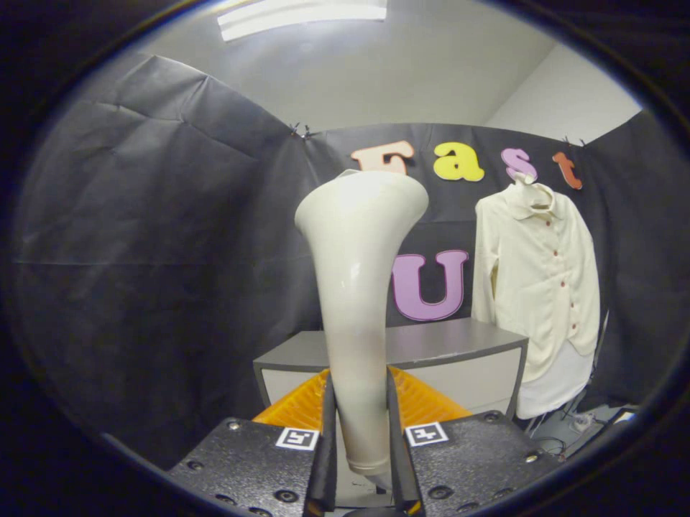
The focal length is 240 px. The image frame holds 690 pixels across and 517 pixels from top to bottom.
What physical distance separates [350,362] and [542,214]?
681 mm

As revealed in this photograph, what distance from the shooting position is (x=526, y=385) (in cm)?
37.1

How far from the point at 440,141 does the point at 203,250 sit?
108.1cm

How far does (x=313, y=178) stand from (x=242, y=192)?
425 millimetres

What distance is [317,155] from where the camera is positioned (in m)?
0.997

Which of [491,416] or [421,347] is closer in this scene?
[491,416]

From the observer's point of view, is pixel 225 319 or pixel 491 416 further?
pixel 225 319

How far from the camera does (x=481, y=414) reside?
0.059 meters

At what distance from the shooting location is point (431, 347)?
390 millimetres

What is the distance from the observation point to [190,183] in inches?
18.08

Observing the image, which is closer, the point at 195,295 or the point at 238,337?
the point at 195,295

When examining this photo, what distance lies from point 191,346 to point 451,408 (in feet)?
1.731

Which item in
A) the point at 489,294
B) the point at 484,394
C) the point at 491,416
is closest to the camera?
the point at 491,416

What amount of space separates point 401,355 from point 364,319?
305mm

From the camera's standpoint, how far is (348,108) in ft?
5.563

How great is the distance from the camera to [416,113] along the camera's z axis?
67.32 inches

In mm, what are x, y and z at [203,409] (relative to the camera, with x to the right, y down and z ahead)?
(-342, 394, 360)

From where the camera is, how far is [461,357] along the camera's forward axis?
32.1cm

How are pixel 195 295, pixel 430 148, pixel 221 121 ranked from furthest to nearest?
pixel 430 148 → pixel 221 121 → pixel 195 295

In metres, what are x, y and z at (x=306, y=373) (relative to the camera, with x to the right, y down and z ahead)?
(-0.068, 0.219, 0.349)

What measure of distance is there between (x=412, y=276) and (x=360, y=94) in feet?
6.593

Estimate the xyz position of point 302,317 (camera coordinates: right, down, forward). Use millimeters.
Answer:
(-133, 203, 691)

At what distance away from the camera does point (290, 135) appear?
0.898m
